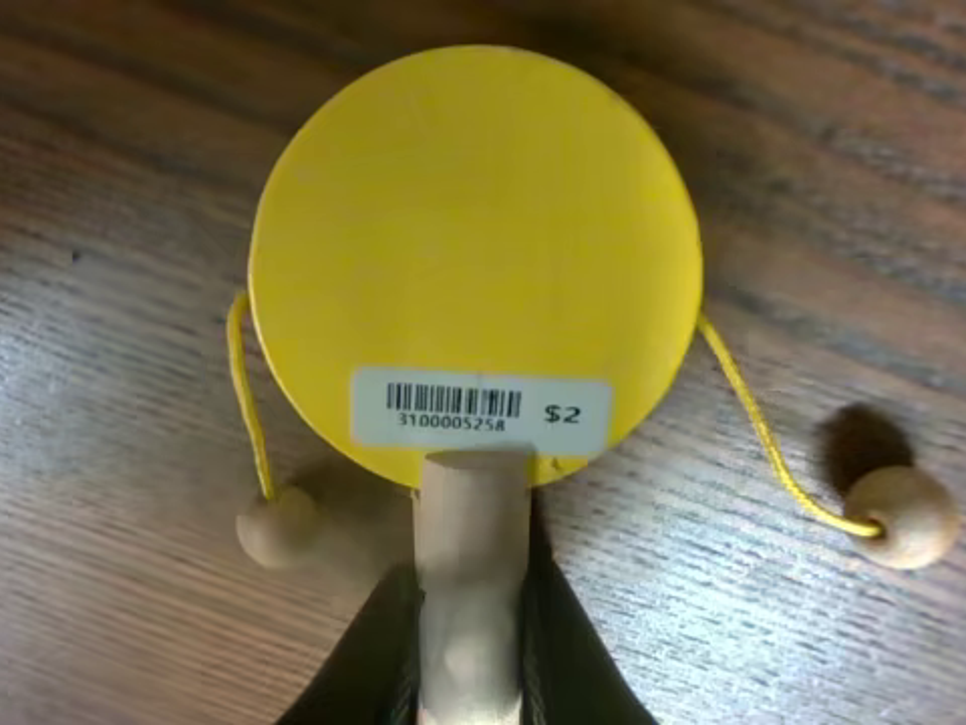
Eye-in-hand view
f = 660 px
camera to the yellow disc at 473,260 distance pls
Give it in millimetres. The camera is 75 millimetres from the yellow disc at 473,260.
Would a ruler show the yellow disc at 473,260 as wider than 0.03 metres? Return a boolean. true
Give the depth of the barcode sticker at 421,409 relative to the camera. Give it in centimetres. The camera is 8.0 centimetres from the barcode sticker at 421,409.
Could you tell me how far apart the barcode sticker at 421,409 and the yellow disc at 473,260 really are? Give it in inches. It comes to 0.8 inches.
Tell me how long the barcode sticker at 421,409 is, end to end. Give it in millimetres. Best guess, 31 millimetres.
